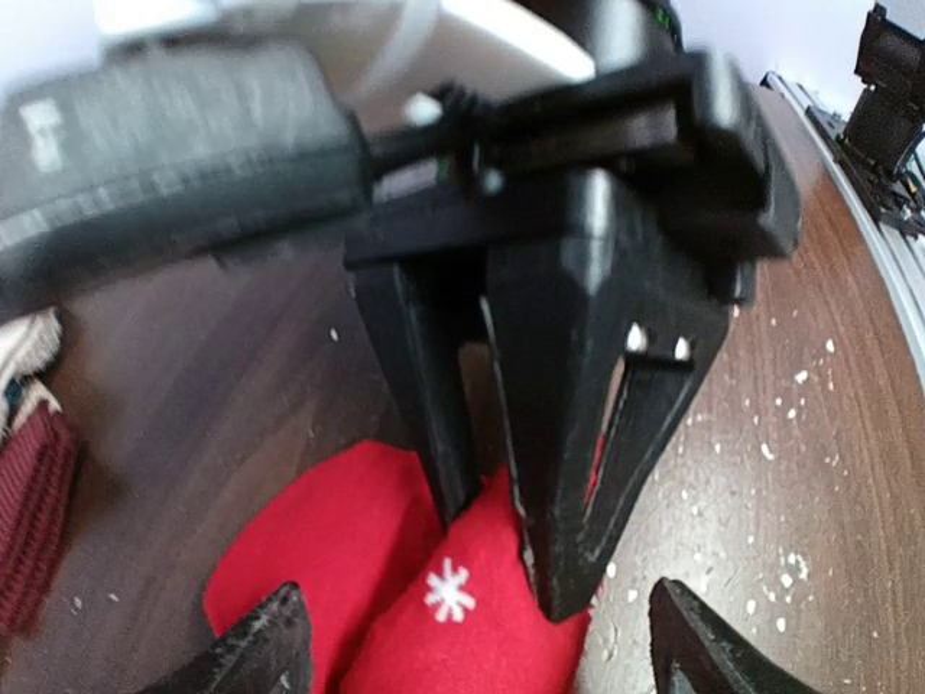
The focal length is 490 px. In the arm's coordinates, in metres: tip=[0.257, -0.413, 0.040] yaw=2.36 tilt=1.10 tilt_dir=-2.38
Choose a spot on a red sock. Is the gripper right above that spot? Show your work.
Red sock: pixel (351, 531)
Going straight down, the gripper lands at: (480, 609)
Gap right in the image ≈ -0.033 m
Gap up in the image ≈ 0.022 m
Image right, in the arm's axes = (cos(yaw), sin(yaw)) = (cos(2.36), sin(2.36)) = (-0.710, 0.704)
Image up, in the arm's axes = (-sin(yaw), cos(yaw)) = (-0.704, -0.710)
Move = gap right × image right + gap up × image up = -0.033 × (-0.710, 0.704) + 0.022 × (-0.704, -0.710) = (0.008, -0.039) m
Goal = tip + move = (0.257, -0.413) + (0.008, -0.039) = (0.265, -0.452) m
Length of the move = √(0.008² + (-0.039)²) = 0.040 m
Lined up (within 0.02 m)? 0.040 ≥ 0.02, so no
